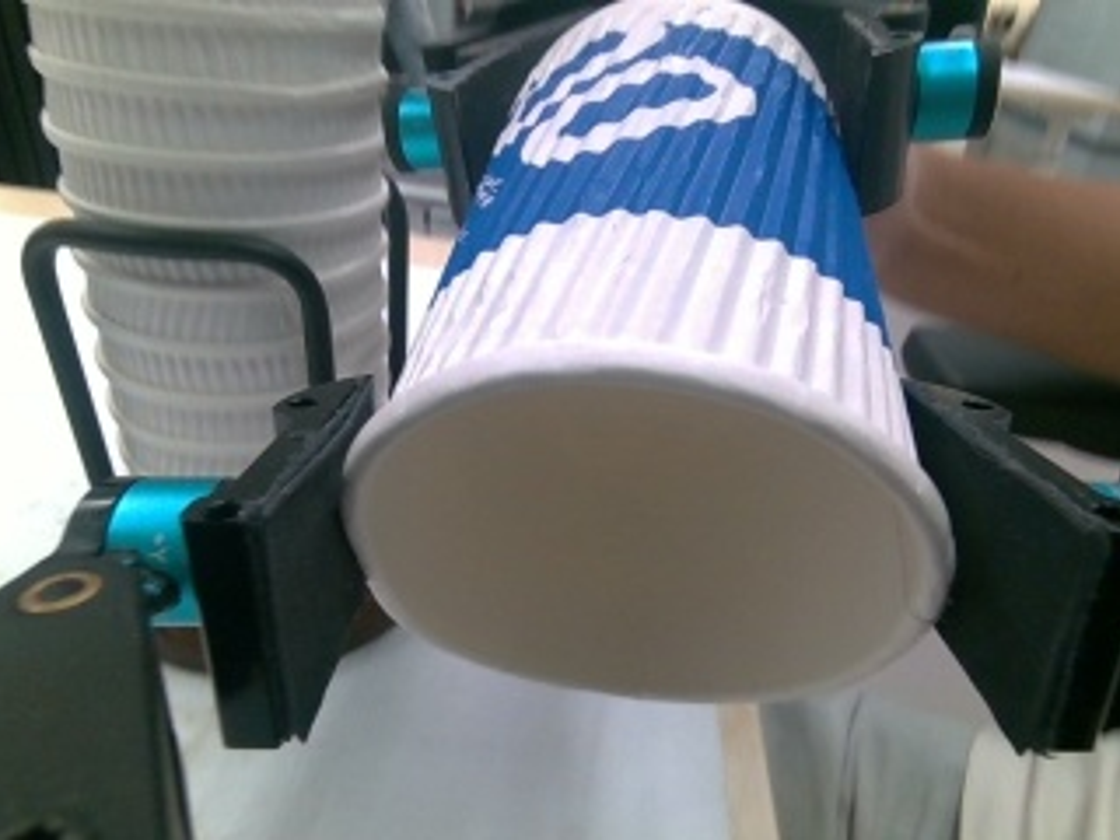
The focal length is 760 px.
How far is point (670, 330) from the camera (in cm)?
6.8
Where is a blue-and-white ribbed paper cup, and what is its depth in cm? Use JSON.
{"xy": [645, 516], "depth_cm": 7.9}
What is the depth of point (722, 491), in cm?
7.5
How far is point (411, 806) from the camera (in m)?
0.192
